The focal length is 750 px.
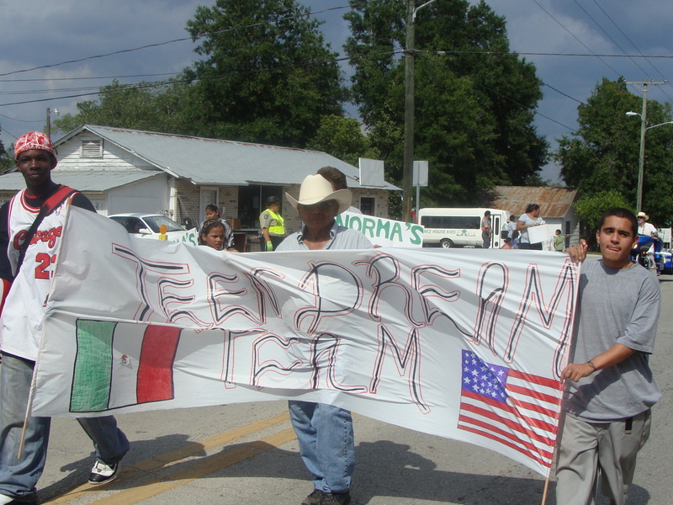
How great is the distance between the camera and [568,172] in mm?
57258

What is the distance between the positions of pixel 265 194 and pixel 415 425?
2799 cm

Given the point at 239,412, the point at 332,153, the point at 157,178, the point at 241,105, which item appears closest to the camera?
the point at 239,412

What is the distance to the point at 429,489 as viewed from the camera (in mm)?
4628

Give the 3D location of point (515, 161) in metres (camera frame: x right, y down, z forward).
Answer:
(15.11, -7.71, 64.30)

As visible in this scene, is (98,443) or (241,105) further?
(241,105)

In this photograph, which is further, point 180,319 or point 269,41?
point 269,41

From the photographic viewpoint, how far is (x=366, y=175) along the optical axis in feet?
58.4

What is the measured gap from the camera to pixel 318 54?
186ft

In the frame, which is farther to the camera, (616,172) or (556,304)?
(616,172)

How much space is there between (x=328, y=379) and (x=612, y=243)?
5.41 ft

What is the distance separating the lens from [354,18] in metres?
64.9

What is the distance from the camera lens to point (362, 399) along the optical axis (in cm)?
418

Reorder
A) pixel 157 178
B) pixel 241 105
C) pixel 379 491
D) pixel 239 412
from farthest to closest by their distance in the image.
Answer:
pixel 241 105 > pixel 157 178 > pixel 239 412 > pixel 379 491

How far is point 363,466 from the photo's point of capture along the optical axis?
5008 mm

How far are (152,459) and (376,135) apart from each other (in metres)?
46.8

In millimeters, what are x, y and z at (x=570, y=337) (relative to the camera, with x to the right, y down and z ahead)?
(1164, 421, 3754)

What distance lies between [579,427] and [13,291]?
120 inches

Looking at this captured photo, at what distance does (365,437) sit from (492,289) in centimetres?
220

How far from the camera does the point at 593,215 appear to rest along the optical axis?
45.7 meters

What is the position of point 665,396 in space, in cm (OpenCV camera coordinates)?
(330, 144, 758)

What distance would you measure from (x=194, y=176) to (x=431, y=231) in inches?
655

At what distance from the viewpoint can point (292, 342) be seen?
4326 millimetres
